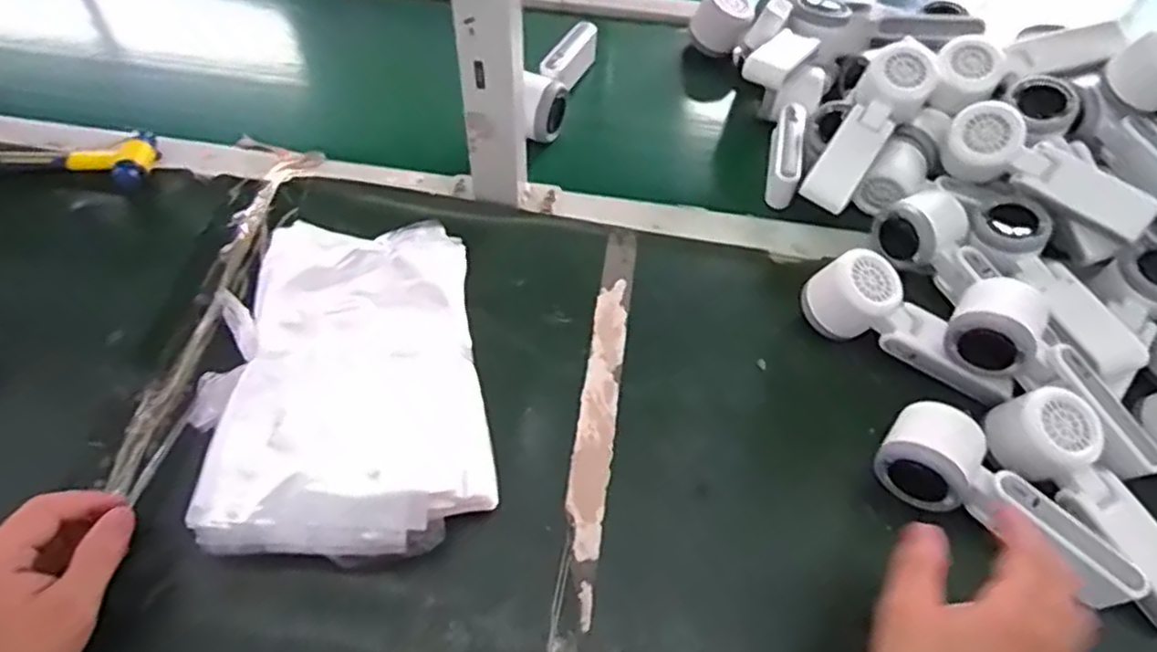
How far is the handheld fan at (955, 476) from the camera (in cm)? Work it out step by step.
Endpoints: (881, 441), (1156, 596)
True size ≈ 21.3 cm
Apparent size = √((1156 − 881)² + (596 − 441)²) = 316 px
Focal length ≈ 690 px
Distance = focal length × true size ÷ apparent size = 690 × 21.3 ÷ 316 = 46.5 cm
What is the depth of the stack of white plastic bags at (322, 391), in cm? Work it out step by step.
Endpoints: (339, 232), (339, 564)
True size ≈ 23.3 cm
Apparent size = 564 − 232 = 332 px
Distance = focal length × true size ÷ apparent size = 690 × 23.3 ÷ 332 = 48.4 cm
